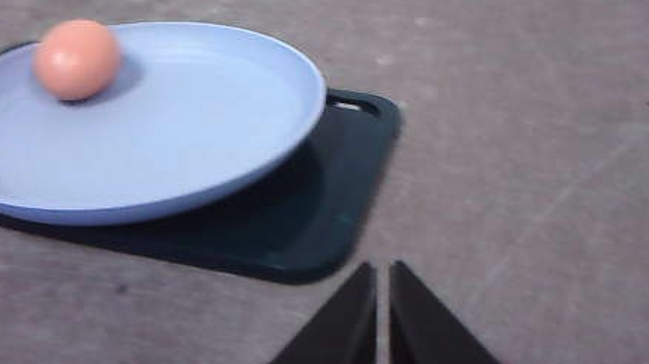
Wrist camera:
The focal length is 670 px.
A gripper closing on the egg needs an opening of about 0.051 meters.
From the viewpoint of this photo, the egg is 0.377 meters away.
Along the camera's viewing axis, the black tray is 0.315 meters out.
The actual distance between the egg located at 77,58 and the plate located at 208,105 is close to 0.076 meters.
